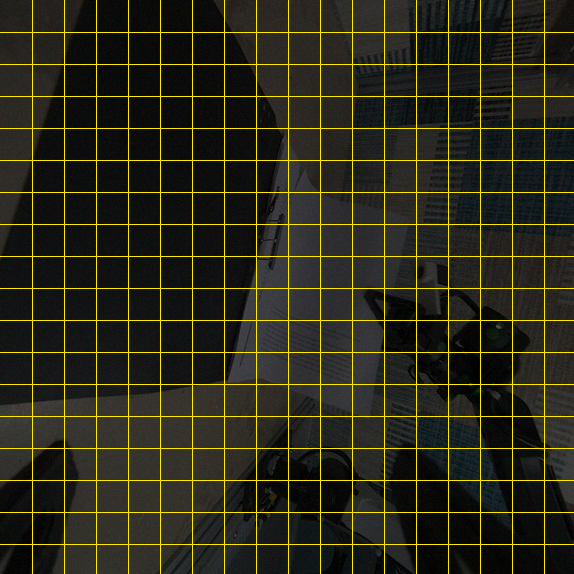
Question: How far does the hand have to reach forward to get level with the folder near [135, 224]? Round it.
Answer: About 7 inches.

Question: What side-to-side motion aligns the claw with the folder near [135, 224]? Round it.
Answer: 3 inches to the left.

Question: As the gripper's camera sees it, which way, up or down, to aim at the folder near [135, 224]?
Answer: Up.

